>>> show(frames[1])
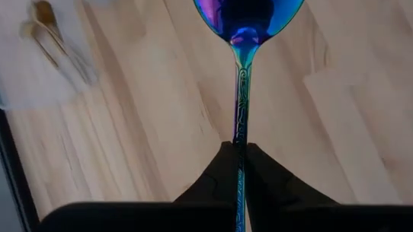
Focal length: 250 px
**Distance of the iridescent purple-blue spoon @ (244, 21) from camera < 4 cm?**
no

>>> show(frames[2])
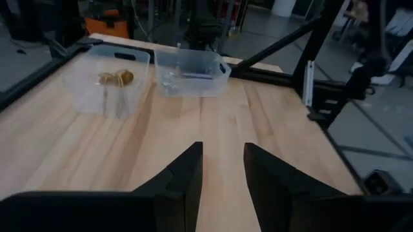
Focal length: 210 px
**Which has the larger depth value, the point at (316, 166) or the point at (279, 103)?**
point at (279, 103)

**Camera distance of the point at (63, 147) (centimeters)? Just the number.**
36.4

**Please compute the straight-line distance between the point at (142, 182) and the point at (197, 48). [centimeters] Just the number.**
45.3

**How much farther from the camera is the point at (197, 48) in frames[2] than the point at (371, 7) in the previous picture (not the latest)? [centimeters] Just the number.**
35.5

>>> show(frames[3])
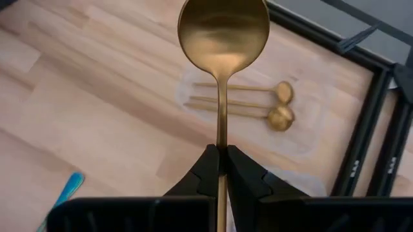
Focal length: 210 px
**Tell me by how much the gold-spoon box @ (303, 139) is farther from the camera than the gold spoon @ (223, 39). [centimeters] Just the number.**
26.0

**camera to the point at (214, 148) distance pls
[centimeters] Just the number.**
10.0

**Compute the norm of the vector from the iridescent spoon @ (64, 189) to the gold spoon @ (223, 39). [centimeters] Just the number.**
34.3

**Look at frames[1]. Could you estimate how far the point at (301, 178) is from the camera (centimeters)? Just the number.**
32.5

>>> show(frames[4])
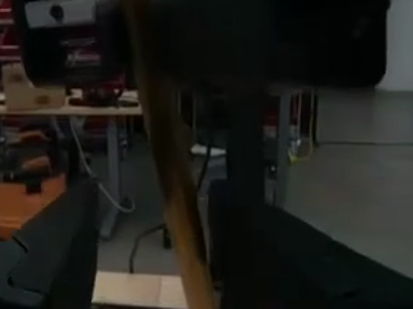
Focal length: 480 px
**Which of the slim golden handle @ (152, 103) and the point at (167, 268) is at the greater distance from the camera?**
point at (167, 268)

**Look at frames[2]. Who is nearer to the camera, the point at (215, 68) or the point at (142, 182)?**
point at (142, 182)

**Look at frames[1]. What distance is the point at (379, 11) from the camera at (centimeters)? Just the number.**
29.2

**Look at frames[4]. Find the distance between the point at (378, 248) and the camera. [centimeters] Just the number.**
277.4

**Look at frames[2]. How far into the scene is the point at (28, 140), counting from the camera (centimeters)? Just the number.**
36.1

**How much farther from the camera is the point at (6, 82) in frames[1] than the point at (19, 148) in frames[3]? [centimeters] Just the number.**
17.6

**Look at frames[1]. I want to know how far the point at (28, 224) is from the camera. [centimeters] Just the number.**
46.2

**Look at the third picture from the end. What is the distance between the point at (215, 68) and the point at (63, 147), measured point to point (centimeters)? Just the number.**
44.6

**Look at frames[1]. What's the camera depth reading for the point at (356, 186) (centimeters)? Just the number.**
30.4

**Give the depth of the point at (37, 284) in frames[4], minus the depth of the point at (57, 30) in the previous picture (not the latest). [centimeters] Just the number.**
-30.3

